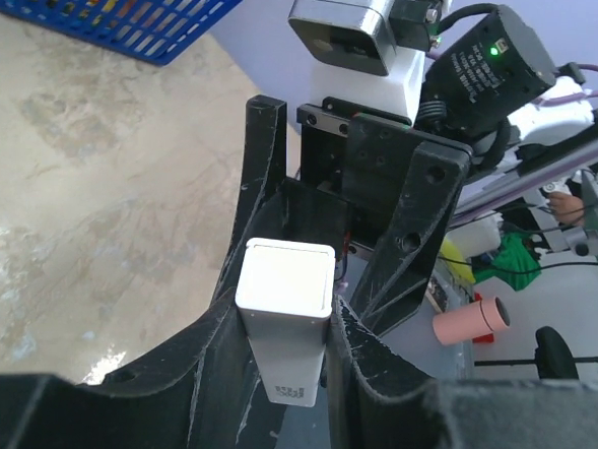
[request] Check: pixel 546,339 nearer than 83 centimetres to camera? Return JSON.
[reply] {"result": false}
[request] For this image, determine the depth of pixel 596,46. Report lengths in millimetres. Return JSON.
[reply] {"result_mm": 591}
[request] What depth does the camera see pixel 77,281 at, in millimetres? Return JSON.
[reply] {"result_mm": 351}
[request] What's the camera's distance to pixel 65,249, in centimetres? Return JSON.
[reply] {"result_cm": 35.6}
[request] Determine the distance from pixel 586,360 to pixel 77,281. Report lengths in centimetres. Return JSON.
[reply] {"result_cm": 263.2}
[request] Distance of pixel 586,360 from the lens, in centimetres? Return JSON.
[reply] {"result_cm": 213.4}
